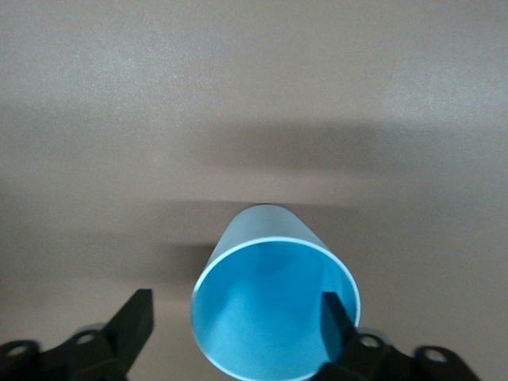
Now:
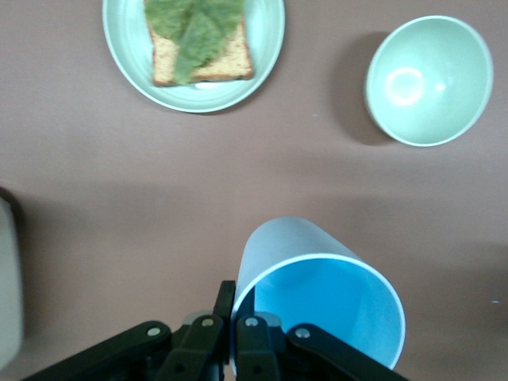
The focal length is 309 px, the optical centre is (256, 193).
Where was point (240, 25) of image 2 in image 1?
out of view
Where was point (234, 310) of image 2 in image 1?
on the gripper
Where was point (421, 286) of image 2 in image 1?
out of view
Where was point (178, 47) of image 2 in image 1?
out of view
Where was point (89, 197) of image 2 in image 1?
[14, 150]
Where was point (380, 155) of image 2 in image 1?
out of view
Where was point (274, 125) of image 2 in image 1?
out of view
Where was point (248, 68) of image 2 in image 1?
out of view
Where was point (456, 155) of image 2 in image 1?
out of view
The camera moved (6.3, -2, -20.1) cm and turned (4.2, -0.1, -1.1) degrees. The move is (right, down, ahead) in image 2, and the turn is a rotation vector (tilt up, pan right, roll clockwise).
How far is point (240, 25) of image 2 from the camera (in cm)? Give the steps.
Same point in image 1: out of view, so can't triangulate
Depth ~ 34.4 cm
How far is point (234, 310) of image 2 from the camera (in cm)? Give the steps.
Same point in image 1: it moves with the camera, so can't triangulate
Depth ~ 12.9 cm
